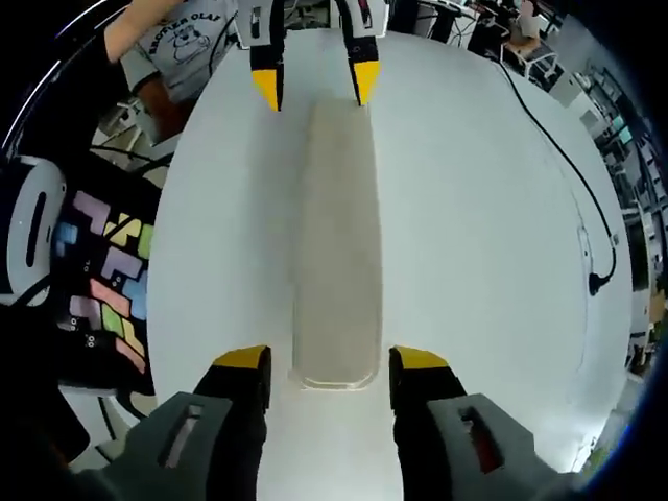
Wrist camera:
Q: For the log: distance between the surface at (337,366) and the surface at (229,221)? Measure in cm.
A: Roughly 14.3 cm in a straight line.
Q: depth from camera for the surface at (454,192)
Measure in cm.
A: Roughly 17.9 cm.
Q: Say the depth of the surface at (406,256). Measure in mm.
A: I'd estimate 166 mm.
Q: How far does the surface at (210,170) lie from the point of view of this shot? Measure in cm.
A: 18.9 cm from the camera.
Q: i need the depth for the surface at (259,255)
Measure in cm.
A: Depth: 16.7 cm.
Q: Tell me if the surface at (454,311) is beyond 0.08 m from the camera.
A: yes
